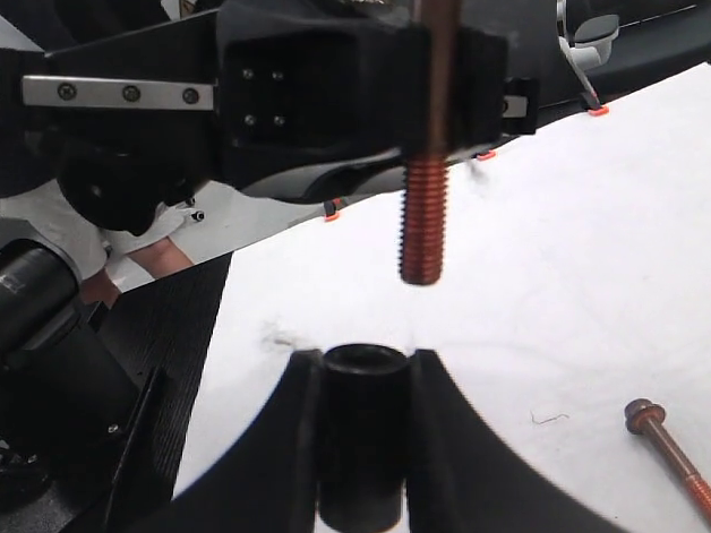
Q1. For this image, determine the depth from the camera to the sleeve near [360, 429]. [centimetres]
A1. Close to 10.5 centimetres.

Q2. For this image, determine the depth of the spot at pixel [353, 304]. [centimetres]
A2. Close to 49.3 centimetres.

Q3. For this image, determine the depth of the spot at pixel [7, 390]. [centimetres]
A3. Close to 39.1 centimetres.

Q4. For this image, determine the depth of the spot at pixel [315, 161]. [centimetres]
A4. Close to 12.7 centimetres.

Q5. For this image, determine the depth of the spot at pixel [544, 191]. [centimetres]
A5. Close to 53.9 centimetres.

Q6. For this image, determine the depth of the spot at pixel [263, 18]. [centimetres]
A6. Close to 11.6 centimetres.

